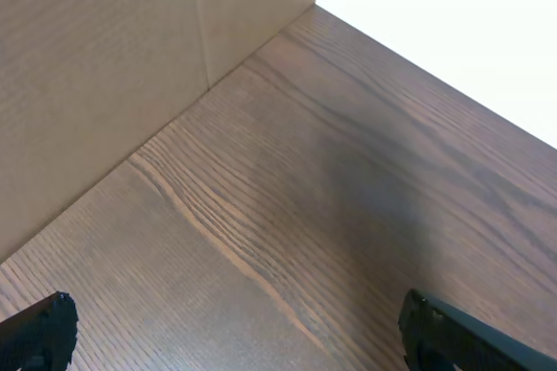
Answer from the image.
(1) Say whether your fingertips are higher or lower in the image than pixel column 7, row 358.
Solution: Higher.
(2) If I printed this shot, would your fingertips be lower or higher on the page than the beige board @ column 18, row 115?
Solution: Lower.
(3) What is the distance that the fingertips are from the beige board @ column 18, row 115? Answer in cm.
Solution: 24.2 cm.
